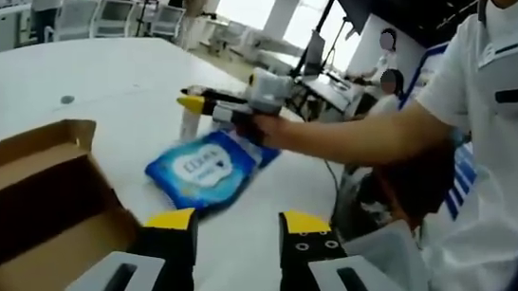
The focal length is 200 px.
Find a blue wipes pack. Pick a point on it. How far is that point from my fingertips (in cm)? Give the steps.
Where the fingertips would meet: pixel (233, 194), depth ≈ 12.4 cm
Blue wipes pack: pixel (202, 173), depth ≈ 30.5 cm
Forward = object depth - fingertip depth = 30.5 - 12.4 = 18.1 cm
Right of the fingertips ≈ -5.3 cm
Down from the fingertips ≈ 3.9 cm
Straight-line distance = √(forward² + right² + down²) = √(18.1² + (-5.3)² + 3.9²) = 19.3 cm
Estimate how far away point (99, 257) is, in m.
0.15
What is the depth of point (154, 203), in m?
0.26
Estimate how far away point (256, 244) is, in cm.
26.1
